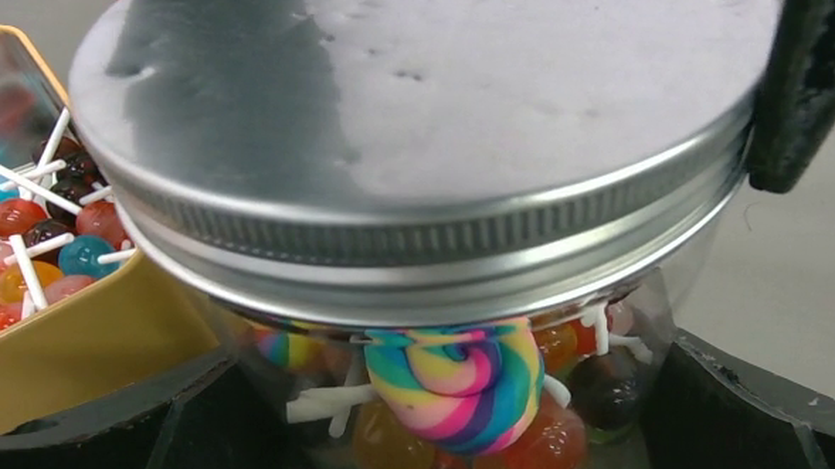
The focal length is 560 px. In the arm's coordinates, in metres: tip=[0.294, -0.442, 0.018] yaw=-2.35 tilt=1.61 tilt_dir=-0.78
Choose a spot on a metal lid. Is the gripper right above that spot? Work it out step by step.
Metal lid: at (394, 118)
Going straight down, the gripper lands at: (464, 324)
Offset right in the image ≈ -0.004 m
Offset up in the image ≈ -0.042 m (as if seen from straight overhead; perspective puts the point's pixel above the landing spot)
Image right, in the arm's axes = (cos(yaw), sin(yaw)) = (cos(-2.35), sin(-2.35)) = (-0.703, -0.711)
Image up, in the arm's axes = (-sin(yaw), cos(yaw)) = (0.711, -0.703)
Move = offset right * image right + offset up * image up = -0.004 * (-0.703, -0.711) + (-0.042) * (0.711, -0.703) = (-0.027, 0.032) m
New position = tip + move = (0.294, -0.442) + (-0.027, 0.032) = (0.267, -0.410) m
Distance to move = sqrt((-0.027)^2 + 0.032^2) = 0.042 m
Lined up (within 0.02 m)? 0.042 >= 0.02, so no
